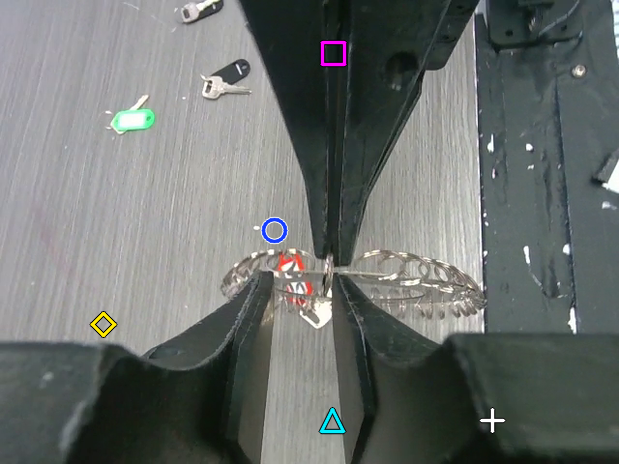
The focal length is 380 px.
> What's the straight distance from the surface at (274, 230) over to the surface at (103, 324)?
18.7 centimeters
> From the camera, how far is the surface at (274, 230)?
33.8 centimeters
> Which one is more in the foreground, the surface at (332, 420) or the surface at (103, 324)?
the surface at (332, 420)
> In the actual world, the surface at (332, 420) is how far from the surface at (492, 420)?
28.8 centimeters
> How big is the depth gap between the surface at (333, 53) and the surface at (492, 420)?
6.1 centimeters
